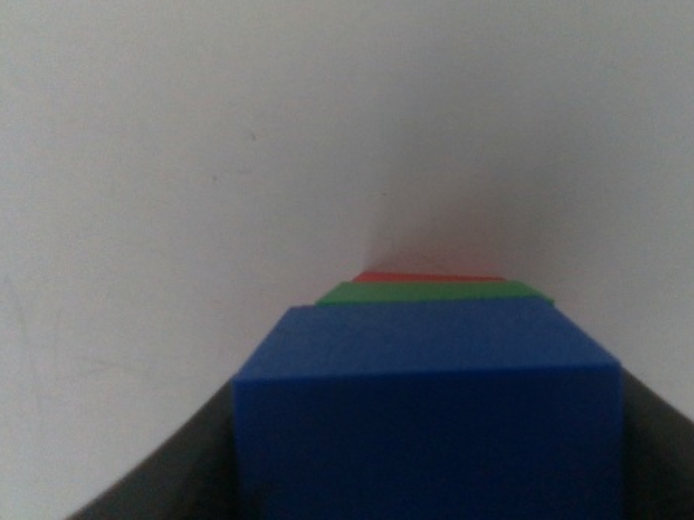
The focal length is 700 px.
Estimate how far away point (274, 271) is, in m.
0.24
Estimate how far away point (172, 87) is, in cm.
24.1
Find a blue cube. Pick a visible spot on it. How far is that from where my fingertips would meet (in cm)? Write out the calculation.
Where the fingertips would meet: at (433, 424), depth ≈ 11.9 cm
Blue cube: at (429, 409), depth ≈ 10.8 cm
Ahead = object depth − fingertip depth = 10.8 − 11.9 = -1.1 cm
Right of the fingertips ≈ -0.1 cm
Down from the fingertips ≈ -0.5 cm
Total distance = √(ahead² + right² + down²) = √((-1.1)² + (-0.1)² + (-0.5)²) = 1.2 cm
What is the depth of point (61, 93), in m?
0.24
